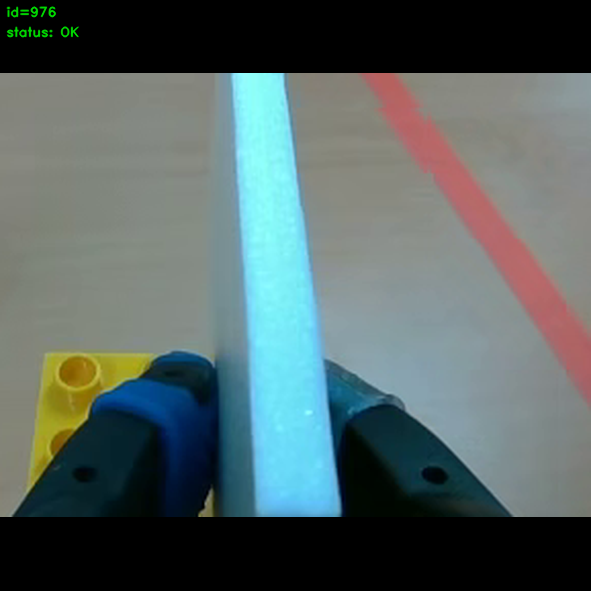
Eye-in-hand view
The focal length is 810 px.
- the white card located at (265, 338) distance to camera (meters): 0.083
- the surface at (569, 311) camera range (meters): 0.345
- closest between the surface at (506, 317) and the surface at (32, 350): surface at (32, 350)
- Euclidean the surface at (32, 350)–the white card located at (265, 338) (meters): 0.216
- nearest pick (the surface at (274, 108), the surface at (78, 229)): surface at (274, 108)
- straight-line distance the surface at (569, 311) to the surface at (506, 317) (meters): 0.029
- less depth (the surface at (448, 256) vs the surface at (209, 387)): surface at (209, 387)
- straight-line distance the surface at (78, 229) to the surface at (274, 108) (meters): 0.234
